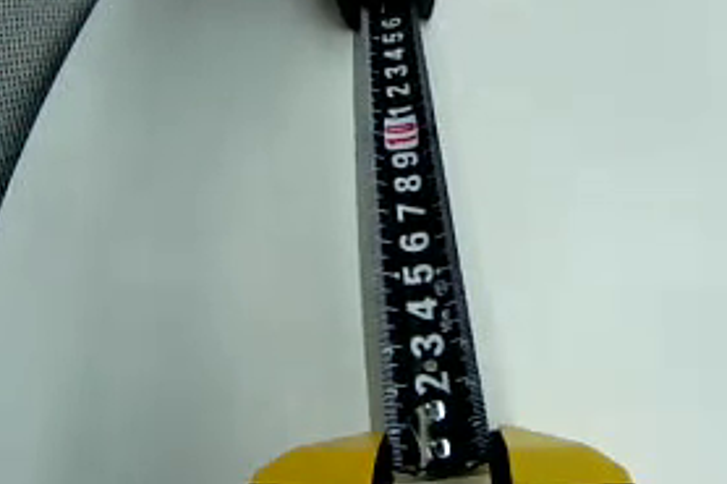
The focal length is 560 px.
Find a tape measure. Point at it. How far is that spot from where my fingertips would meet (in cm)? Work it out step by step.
Where the fingertips would meet: at (443, 428), depth ≈ 12.5 cm
Tape measure: at (432, 375), depth ≈ 12.6 cm
Forward = object depth - fingertip depth = 12.6 - 12.5 = 0.1 cm
Right of the fingertips ≈ -0.3 cm
Down from the fingertips ≈ -1.4 cm
Distance = sqrt(forward^2 + right^2 + down^2) = sqrt(0.1^2 + (-0.3)^2 + (-1.4)^2) = 1.4 cm
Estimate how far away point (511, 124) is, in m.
0.190
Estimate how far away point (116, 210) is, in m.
0.175
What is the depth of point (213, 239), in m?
0.167
